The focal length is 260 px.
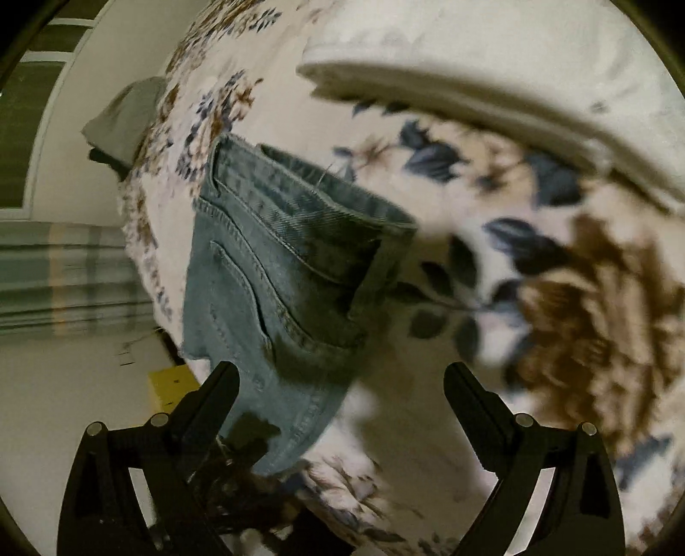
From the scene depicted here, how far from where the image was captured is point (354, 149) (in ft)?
0.579

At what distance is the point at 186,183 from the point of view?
33.2 centimetres

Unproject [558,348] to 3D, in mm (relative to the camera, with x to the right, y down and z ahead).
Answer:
(124, 33, 107)

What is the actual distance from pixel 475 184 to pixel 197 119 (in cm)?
42.8

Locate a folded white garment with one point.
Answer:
(492, 72)

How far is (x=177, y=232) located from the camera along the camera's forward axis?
35.8 centimetres

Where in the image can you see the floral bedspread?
[577, 300]

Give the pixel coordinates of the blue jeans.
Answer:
(274,274)

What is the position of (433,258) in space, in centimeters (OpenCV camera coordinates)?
(5.7, -1.9, 15.3)

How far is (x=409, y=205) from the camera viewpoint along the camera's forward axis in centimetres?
15.8

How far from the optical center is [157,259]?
433 mm

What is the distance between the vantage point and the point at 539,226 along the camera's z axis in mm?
115

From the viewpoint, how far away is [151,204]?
1.462 feet

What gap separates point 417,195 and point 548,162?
0.298 feet

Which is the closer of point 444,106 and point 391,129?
point 444,106

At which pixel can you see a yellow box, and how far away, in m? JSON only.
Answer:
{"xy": [171, 384], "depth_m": 0.907}

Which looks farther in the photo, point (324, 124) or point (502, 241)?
point (324, 124)

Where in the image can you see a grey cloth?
(129,115)

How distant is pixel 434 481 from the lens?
158 millimetres

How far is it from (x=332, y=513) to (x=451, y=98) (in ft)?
1.342

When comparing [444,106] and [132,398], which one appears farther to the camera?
[132,398]

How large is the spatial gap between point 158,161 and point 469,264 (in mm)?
613
